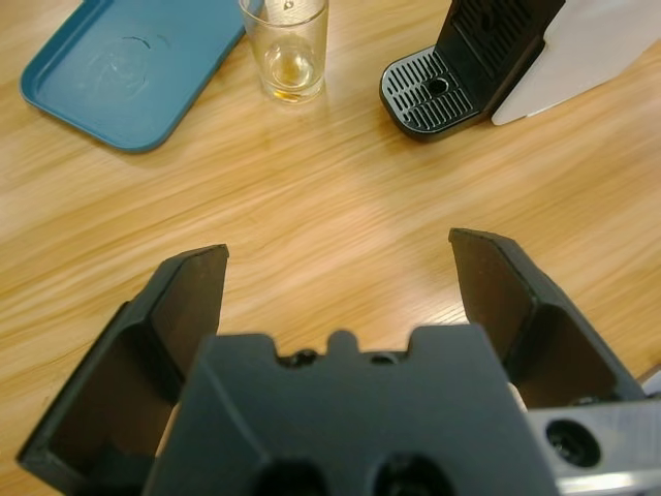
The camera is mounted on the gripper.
how far away is pixel [12, 101] from the camera in this shot
In cm, please.
Answer:
Approx. 29.7cm
Where along the depth axis is pixel [55, 85], counting from the camera? In cm, please.
Answer:
Approx. 29.8cm
Can you tell how far pixel [631, 35] is from the camera? In cm, please.
Answer:
Approx. 24.4cm
Camera-to-pixel [566, 154] range? In cm, please.
Answer:
Approx. 31.6cm
In this photo, does pixel [410, 289] lie less than 20cm from the point the shot was taken from?
Answer:
Nope
Could you check if pixel [103, 317] is closer to the camera than 12cm?
Answer:
Nope
the camera and pixel [501, 168] less than 70cm apart?
Answer:
Yep
Pixel [55, 85] and pixel [410, 289]: distance? In cm, please.
Answer:
Approx. 40.7cm
